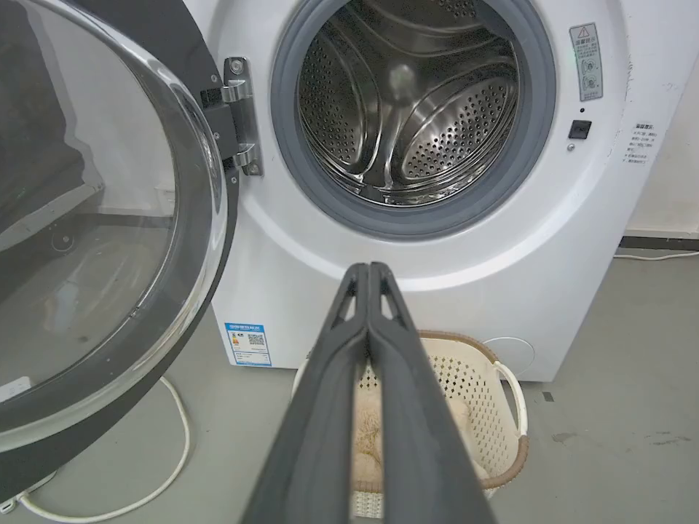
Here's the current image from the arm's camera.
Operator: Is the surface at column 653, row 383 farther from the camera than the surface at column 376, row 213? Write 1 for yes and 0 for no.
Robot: 1
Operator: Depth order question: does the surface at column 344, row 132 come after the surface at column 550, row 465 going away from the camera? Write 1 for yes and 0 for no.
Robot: 1
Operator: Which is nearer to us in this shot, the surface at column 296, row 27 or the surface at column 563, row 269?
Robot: surface at column 296, row 27
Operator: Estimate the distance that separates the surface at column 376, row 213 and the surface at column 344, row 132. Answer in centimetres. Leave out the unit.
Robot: 33.9
